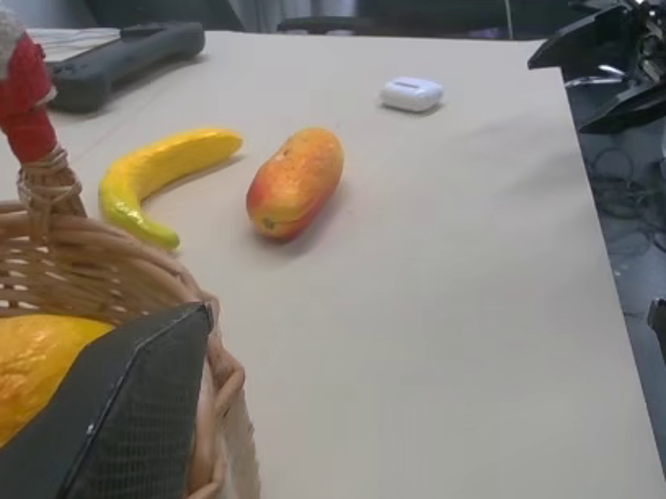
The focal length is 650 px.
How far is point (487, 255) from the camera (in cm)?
39.4
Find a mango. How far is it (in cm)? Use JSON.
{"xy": [291, 186], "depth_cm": 38.7}
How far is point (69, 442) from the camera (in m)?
0.061
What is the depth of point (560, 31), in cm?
49.1
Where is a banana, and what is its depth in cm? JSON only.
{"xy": [136, 175], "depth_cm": 43.9}
